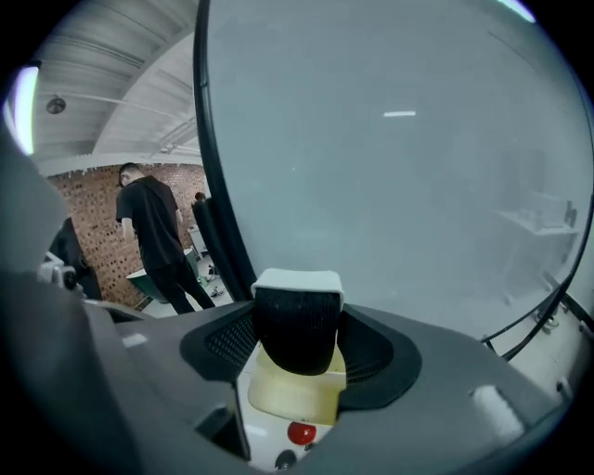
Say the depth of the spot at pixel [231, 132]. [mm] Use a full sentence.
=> The camera sees the spot at pixel [231, 132] at a depth of 87 mm.
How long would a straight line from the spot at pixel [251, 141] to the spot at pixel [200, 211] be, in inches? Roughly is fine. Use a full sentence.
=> The estimated distance from the spot at pixel [200, 211] to the spot at pixel [251, 141] is 3 in.
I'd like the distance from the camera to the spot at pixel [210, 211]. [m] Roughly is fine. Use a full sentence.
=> The spot at pixel [210, 211] sits 0.12 m from the camera.
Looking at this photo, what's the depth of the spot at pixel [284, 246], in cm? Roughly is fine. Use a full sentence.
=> The spot at pixel [284, 246] sits 12 cm from the camera.
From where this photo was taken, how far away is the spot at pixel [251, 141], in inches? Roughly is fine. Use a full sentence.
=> In this image, the depth of the spot at pixel [251, 141] is roughly 3 in.
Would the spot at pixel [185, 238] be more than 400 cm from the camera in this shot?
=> nope
